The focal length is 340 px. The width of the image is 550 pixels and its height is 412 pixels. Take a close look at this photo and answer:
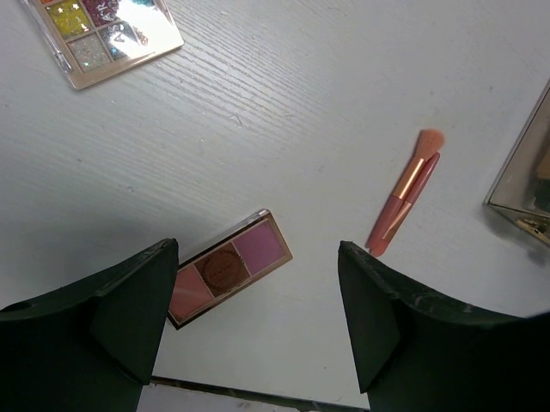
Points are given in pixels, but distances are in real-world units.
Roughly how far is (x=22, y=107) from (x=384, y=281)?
21.7cm

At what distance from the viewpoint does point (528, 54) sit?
1.037 feet

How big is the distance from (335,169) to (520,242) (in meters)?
0.26

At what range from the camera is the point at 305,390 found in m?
0.32

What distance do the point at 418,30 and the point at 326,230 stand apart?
17.9 cm

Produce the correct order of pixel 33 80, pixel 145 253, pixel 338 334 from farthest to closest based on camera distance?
1. pixel 338 334
2. pixel 33 80
3. pixel 145 253

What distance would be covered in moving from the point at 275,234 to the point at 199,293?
2.84 inches

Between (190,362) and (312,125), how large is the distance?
21.1 cm

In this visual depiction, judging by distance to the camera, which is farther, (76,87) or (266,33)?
(266,33)

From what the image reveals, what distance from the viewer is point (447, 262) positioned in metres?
0.34

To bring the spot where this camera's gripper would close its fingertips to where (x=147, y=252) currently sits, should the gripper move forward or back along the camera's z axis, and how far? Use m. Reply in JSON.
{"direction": "back", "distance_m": 0.024}

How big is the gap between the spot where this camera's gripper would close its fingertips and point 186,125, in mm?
118

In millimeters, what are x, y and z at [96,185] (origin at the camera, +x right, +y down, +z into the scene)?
(-111, -15, 217)

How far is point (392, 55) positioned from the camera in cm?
26.7

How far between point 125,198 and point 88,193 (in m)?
0.02

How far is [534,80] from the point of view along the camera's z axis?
0.33m

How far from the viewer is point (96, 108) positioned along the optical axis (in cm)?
20.7

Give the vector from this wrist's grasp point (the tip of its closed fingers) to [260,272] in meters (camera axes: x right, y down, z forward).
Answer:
(-0.001, 0.033, 0.116)

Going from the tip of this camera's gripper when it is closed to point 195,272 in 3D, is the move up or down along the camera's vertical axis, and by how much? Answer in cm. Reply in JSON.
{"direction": "down", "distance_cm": 3.0}

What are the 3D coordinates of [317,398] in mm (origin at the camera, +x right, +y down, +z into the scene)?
(48, 184, 325)

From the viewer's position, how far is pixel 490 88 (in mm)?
310

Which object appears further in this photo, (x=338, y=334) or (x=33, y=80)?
(x=338, y=334)

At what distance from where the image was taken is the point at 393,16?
0.853ft

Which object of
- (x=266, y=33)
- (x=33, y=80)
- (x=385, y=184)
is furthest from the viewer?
(x=385, y=184)

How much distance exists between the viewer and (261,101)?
240mm

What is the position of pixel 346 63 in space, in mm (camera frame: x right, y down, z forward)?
(60, -112, 256)

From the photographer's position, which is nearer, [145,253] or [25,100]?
[145,253]
